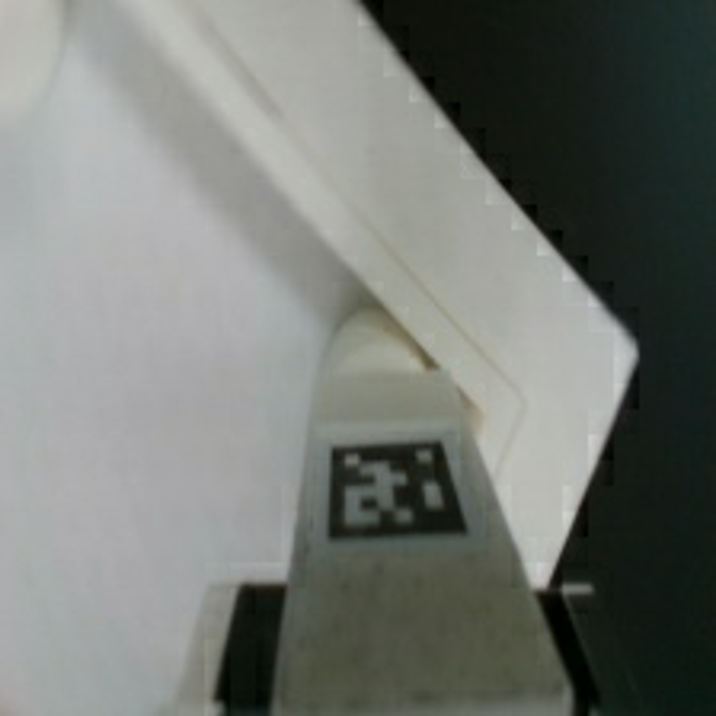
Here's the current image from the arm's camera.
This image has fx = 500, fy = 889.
Give the depth of the panel at 436,212 relative to the camera. (Unit: centimeters)
11.5

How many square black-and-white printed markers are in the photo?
There is one square printed marker.

Can you tell how far pixel 519,544 is from the camera (centimeters)?
12.6

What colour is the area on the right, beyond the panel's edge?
The area beyond the panel's edge is very dark, almost black.

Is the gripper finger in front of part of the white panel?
Yes, the gripper finger covers part of the white panel.

